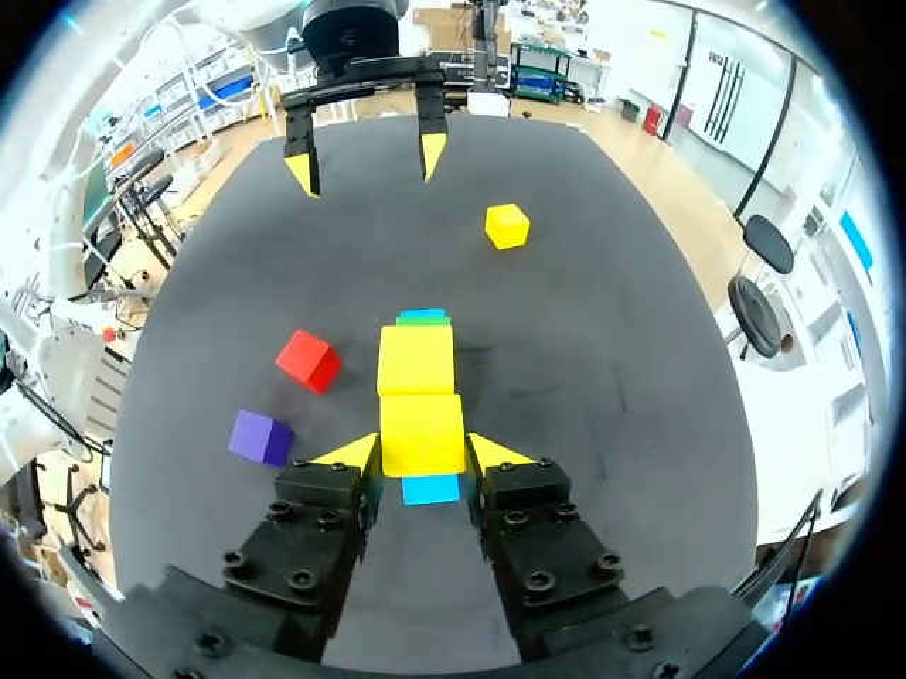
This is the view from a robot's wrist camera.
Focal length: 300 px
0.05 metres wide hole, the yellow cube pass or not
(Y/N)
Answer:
Y.
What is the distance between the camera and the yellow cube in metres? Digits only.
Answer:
0.102
